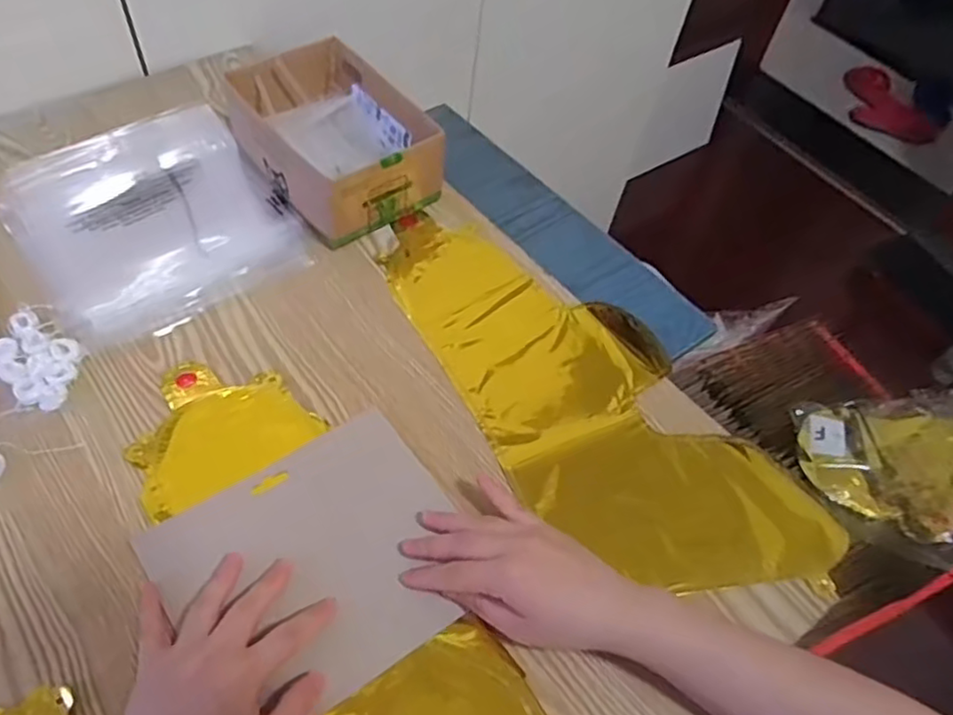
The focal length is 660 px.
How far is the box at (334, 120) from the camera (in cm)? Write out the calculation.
Edge pixels: (253, 63), (411, 213)
Actual size ≈ 19.9 cm
Size in pixels = √((411 − 253)² + (213 − 63)²) = 218 px
Depth = focal length × actual size / size in pixels = 660 × 19.9 / 218 = 60.2 cm
